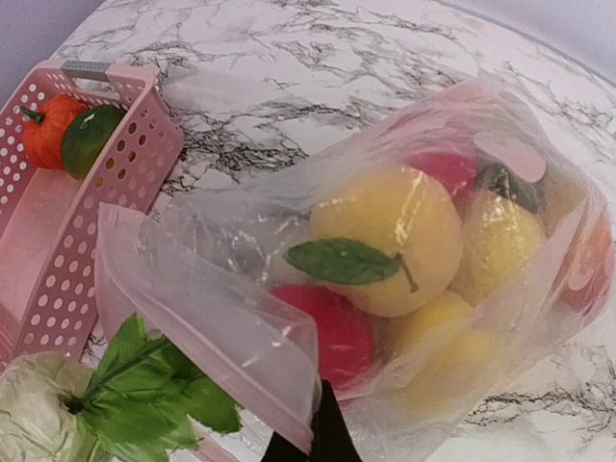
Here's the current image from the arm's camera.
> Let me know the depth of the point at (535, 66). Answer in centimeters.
28 centimeters.
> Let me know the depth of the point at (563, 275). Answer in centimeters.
17 centimeters.
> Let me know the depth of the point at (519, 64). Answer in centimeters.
28 centimeters.
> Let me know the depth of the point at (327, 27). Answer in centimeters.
32 centimeters.
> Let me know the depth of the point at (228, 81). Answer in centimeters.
30 centimeters.
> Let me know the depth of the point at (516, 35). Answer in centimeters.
30 centimeters.
